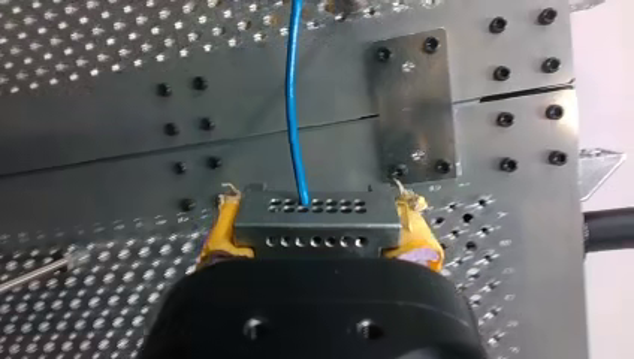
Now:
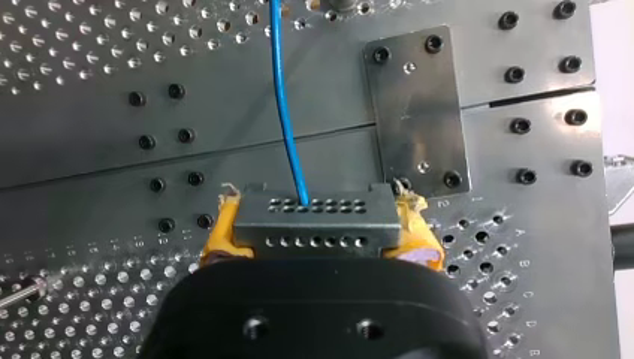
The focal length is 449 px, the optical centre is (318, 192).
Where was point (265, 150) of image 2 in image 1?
[278, 137]
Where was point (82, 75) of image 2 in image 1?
[116, 67]
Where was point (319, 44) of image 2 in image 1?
[328, 44]
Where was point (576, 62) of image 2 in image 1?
[556, 62]
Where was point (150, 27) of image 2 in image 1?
[178, 25]
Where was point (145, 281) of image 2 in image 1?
[165, 256]
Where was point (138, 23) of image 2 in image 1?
[167, 21]
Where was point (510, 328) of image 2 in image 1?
[491, 301]
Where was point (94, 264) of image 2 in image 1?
[120, 240]
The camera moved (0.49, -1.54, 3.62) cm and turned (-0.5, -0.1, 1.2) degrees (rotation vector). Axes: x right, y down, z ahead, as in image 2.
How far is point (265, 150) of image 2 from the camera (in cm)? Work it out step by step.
In image 1: (278, 137)
Lens distortion: small
Without the rotation = (278, 137) rotated by (0.5, 0.1, -1.2) degrees = (278, 134)
Parallax in y = 134 - 150 = -16 px
Pixels from centre = 134 - 192 = -58 px
Depth = (focal length * move down - pixels from centre * move ahead) / parallax = (449 * (-1.54) - (-58) * 3.62) / (-16) = (-691.46 - (-209.96)) / (-16) = -481.5 / (-16) = 30.1 cm
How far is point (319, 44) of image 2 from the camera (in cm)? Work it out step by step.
In image 1: (328, 44)
Lens distortion: small
Without the rotation = (328, 44) rotated by (0.5, 0.1, -1.2) degrees = (326, 39)
Parallax in x = 326 - 319 = 7 px, too small to triangulate
Estimated depth ≈ 30.3 cm
